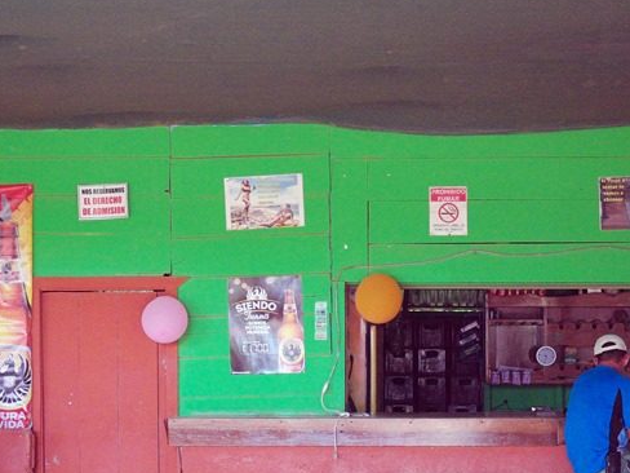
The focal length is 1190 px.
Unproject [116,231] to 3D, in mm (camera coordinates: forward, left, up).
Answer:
(7719, 1269, 27)

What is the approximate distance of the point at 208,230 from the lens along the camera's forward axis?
7.68 metres

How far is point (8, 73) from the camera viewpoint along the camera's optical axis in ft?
21.1

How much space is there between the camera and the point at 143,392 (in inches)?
299

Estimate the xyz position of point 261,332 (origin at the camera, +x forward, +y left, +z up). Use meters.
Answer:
(7.58, 0.34, -0.61)

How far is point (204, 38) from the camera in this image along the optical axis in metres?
5.72

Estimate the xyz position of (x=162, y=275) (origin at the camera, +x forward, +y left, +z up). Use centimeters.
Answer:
(766, 97, -25)

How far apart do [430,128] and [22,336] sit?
2.92m

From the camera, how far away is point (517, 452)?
7.31m

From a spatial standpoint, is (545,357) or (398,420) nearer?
(398,420)

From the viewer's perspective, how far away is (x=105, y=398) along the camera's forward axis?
7.61 meters

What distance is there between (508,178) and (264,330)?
6.01 feet

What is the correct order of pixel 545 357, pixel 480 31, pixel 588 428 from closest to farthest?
pixel 480 31
pixel 588 428
pixel 545 357

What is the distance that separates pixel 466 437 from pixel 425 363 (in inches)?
150

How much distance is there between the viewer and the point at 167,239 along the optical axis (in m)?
7.68

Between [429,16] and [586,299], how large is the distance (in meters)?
6.16

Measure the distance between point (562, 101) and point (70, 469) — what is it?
381 centimetres

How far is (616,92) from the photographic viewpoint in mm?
6798

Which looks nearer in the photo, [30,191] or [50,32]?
[50,32]

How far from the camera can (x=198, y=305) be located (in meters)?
7.63

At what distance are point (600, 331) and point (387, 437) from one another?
14.0 feet

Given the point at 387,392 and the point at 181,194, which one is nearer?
the point at 181,194

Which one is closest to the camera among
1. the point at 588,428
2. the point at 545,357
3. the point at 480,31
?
the point at 480,31
